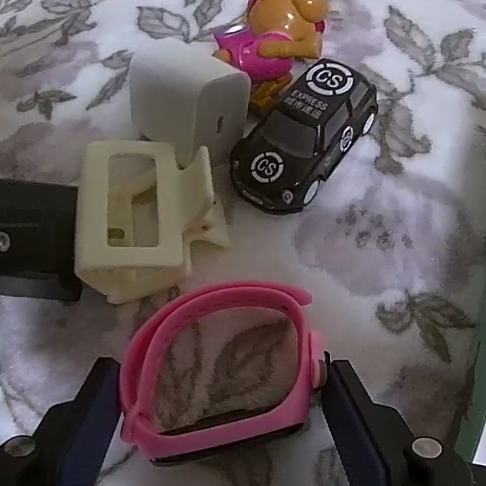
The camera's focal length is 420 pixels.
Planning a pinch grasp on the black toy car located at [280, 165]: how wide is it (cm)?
~3.1 centimeters.

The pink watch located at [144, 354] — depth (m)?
~0.118 meters.

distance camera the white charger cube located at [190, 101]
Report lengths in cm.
~13.3 centimeters.

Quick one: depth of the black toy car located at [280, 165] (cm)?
~14.2 centimeters.

